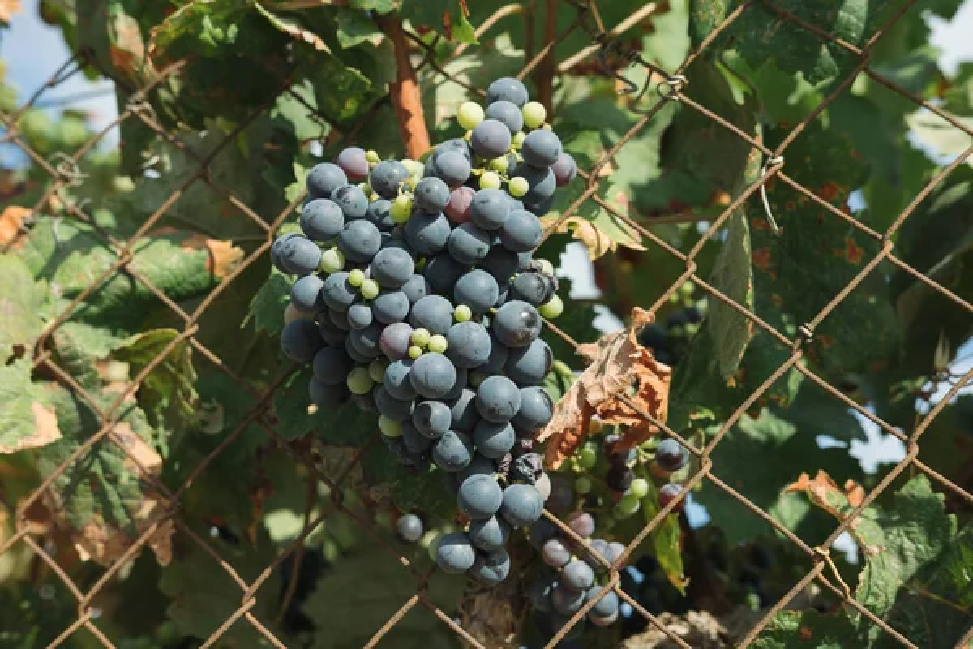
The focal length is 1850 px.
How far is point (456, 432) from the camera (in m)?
0.625
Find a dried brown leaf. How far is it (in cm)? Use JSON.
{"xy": [608, 391], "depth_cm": 64.8}
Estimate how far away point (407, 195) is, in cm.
63.4
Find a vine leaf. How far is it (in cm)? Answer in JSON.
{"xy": [104, 481], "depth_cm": 71.8}
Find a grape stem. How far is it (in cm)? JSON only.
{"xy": [406, 91], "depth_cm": 71.8}
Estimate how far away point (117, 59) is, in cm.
79.1
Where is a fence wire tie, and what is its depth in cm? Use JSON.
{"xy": [764, 192], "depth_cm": 68.6}
